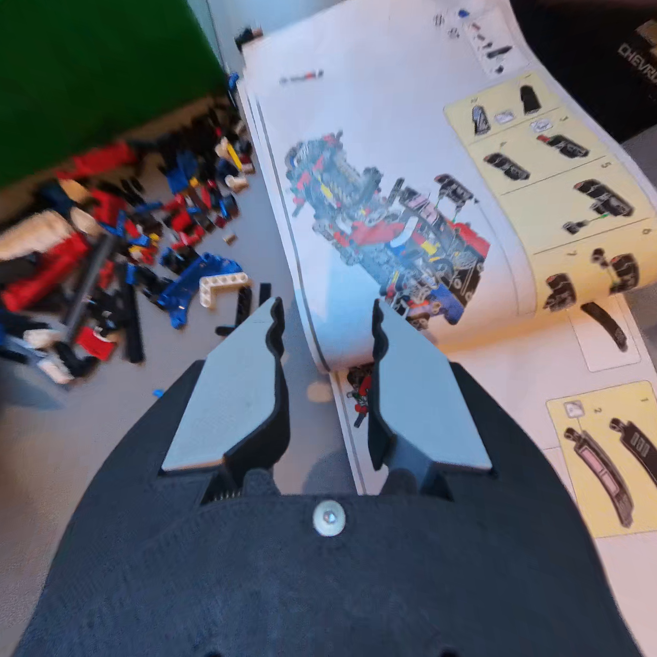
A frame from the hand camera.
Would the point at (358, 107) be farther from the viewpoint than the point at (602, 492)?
yes
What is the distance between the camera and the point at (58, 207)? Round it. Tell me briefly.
The point at (58, 207) sits about 25cm away.
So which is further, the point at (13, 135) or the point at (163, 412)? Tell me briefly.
The point at (13, 135).
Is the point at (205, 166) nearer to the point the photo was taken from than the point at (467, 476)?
no
